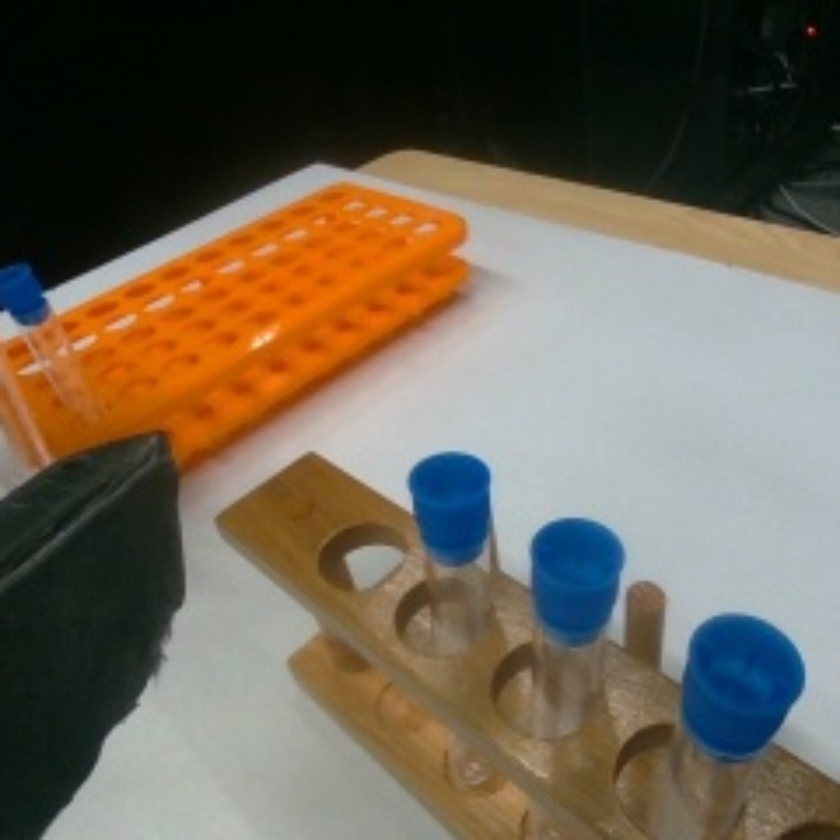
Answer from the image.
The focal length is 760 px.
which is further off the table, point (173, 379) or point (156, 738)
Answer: point (173, 379)
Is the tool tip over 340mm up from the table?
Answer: no
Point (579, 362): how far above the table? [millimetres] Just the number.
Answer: 0
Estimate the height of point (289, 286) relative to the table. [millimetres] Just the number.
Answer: 47
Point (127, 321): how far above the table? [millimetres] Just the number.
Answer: 44
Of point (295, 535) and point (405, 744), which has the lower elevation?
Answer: point (405, 744)
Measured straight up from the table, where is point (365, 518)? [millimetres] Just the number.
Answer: 86
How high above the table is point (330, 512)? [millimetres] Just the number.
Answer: 86
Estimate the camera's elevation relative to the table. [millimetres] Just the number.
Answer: 227
